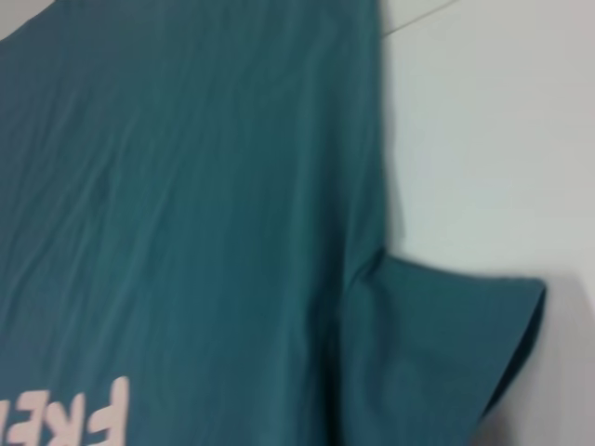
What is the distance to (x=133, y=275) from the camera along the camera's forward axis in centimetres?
37.6

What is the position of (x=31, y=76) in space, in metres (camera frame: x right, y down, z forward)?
(-0.289, -0.158, 0.605)

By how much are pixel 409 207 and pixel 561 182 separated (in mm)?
70

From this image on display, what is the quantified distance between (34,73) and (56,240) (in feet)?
0.826

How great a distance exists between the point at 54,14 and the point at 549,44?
1.856 feet

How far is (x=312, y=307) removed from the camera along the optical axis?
0.281 meters

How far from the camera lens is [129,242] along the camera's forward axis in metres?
0.393

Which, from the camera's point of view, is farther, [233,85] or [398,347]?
[233,85]

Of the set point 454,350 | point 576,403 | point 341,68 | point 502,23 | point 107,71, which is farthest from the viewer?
point 107,71

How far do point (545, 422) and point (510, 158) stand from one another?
4.62 inches

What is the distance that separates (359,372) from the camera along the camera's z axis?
256 millimetres

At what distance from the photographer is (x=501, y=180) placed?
26.3cm

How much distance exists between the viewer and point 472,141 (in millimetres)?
279

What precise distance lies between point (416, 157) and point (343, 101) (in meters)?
0.068

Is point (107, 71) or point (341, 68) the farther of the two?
point (107, 71)

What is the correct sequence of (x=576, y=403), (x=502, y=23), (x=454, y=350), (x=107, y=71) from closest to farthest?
(x=576, y=403), (x=454, y=350), (x=502, y=23), (x=107, y=71)

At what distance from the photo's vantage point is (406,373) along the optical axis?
246 mm

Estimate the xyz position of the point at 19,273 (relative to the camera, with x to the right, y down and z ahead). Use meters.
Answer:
(-0.224, 0.038, 0.451)

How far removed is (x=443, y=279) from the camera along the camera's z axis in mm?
257

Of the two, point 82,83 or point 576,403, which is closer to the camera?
point 576,403

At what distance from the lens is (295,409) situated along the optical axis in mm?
264

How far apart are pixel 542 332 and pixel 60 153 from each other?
1.393 ft

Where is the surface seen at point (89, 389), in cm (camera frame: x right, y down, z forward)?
(-13.2, 10.2, 35.2)
